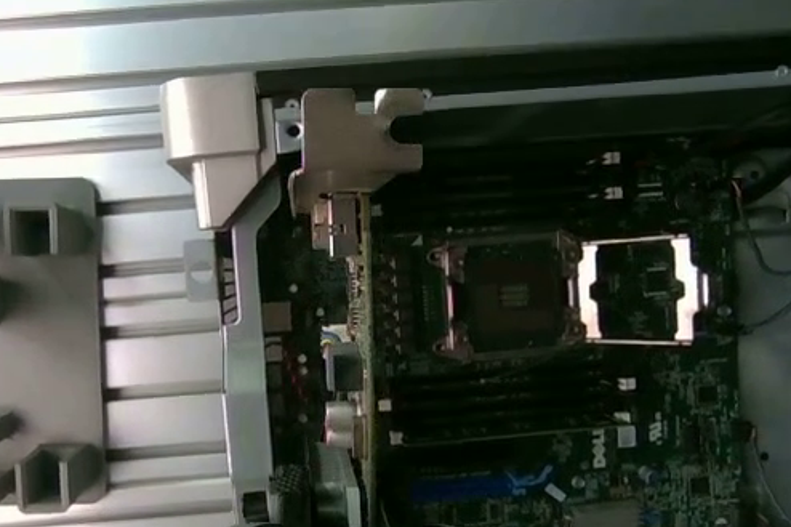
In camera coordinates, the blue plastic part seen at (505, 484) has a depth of 39.0 cm.
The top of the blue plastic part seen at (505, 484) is 3.0 cm above the table.
